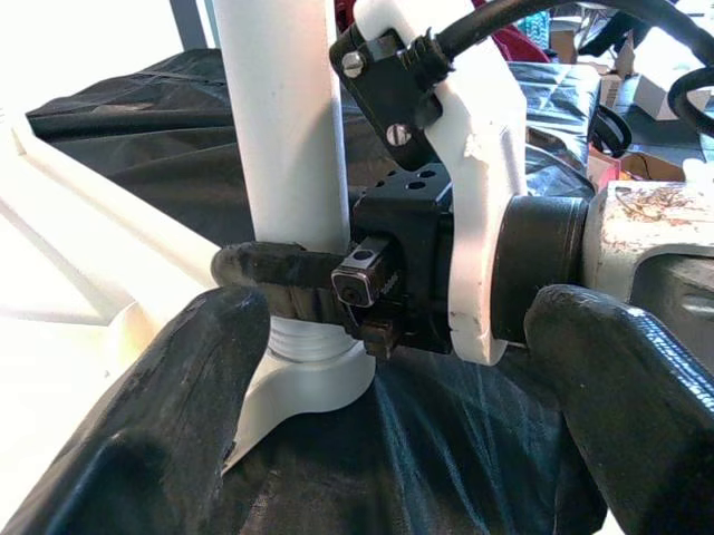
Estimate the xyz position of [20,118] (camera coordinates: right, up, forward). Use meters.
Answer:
(-0.320, 0.139, 0.415)

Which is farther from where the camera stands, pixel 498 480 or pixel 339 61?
pixel 498 480

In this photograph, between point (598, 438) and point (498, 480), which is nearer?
point (598, 438)

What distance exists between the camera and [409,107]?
11.0cm

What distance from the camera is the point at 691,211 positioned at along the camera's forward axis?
0.353 ft

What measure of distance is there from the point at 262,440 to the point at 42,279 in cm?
16.9

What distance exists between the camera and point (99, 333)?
21.4cm

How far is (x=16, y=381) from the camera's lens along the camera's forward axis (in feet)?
0.639

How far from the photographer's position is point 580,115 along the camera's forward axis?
457 mm

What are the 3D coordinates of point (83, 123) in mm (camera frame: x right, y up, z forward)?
(-303, 156, 480)

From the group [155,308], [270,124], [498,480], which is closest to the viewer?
[270,124]

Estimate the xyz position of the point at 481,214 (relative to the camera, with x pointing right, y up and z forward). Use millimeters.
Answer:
(30, 14, 116)

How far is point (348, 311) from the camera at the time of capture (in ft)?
0.465

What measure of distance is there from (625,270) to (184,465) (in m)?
0.102

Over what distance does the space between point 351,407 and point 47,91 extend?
63.9 cm

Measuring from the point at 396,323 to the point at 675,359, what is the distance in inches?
3.35

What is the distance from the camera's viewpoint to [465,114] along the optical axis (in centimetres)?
10.7

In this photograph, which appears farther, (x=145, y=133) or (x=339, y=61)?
(x=145, y=133)

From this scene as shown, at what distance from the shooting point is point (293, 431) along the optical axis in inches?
7.64

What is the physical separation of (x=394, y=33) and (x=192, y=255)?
0.199 m

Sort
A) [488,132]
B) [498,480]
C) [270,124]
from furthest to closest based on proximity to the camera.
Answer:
[498,480] → [270,124] → [488,132]

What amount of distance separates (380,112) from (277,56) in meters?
0.036

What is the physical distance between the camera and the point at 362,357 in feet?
0.629
